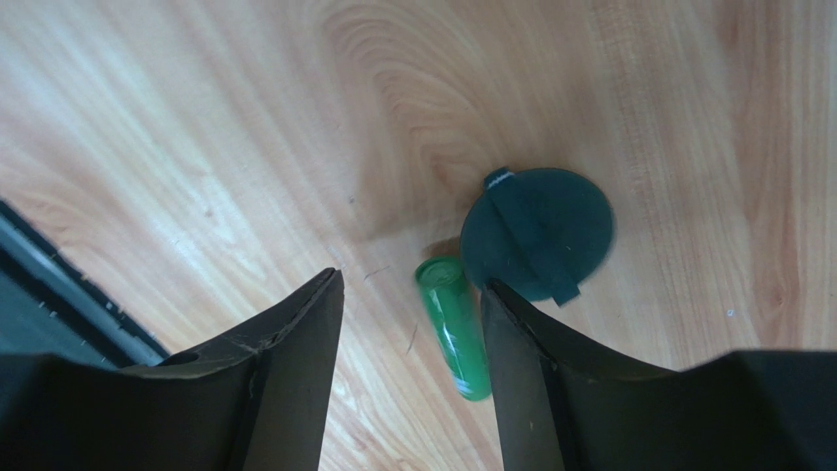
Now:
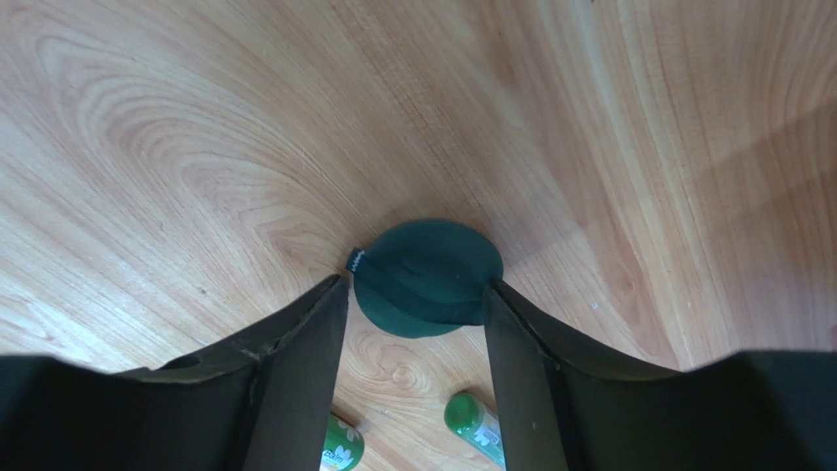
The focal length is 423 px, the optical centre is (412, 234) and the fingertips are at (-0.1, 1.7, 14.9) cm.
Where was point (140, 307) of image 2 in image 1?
[292, 203]
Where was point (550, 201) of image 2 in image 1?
[724, 185]
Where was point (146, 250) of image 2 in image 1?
[317, 147]
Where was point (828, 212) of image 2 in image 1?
out of view
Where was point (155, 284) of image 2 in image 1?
[313, 183]
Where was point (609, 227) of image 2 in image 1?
[779, 227]
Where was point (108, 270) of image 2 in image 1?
[278, 160]
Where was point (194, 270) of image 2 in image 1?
[351, 177]
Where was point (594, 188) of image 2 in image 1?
[778, 180]
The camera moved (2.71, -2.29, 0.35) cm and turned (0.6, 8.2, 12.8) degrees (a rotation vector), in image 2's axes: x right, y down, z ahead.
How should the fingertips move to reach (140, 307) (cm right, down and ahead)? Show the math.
Same point in image 1: (292, 203)
Lens distortion: small
Without the rotation = (292, 203) rotated by (-0.6, -8.2, -12.8) degrees = (220, 242)
Shift in x = 220 - 140 = 80 px
Pixels from centre = 220 - 412 = -192 px
Depth = (focal length × move right - pixels from centre × move ahead) / shift = (423 × 2.71 - (-192) × 0.35) / 80 = (1146.33 - (-67.2)) / 80 = 1213.53 / 80 = 15.2 cm
Right of the camera = (x - centre x) × depth / focal length = (140 - 412) × 15.2 / 423 = -9.8 cm
Down from the camera = (y - centre y) × depth / focal length = (307 - 234) × 15.2 / 423 = 2.6 cm
From the fingertips = (right, down, depth) - fingertips = (-9.8, 2.6, 15.2) - (-0.1, 1.7, 14.9) = (-9.7, 0.9, 0.3) cm
If I closed now, would that point be between the fingertips? no
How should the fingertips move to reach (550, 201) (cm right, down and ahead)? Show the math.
Same point in image 1: (724, 185)
Lens distortion: small
Without the rotation = (724, 185) rotated by (-0.6, -8.2, -12.8) degrees = (623, 138)
Shift in x = 623 - 550 = 73 px
Pixels from centre = 623 - 412 = 211 px
Depth = (focal length × move right - pixels from centre × move ahead) / shift = (423 × 2.71 - 211 × 0.35) / 73 = (1146.33 - 73.85) / 73 = 1072.48 / 73 = 14.7 cm
Right of the camera = (x - centre x) × depth / focal length = (550 - 412) × 14.7 / 423 = 4.8 cm
Down from the camera = (y - centre y) × depth / focal length = (201 - 234) × 14.7 / 423 = -1.1 cm
From the fingertips = (right, down, depth) - fingertips = (4.8, -1.1, 14.7) - (-0.1, 1.7, 14.9) = (4.9, -2.8, -0.2) cm
If I closed now, would that point be between the fingertips? no
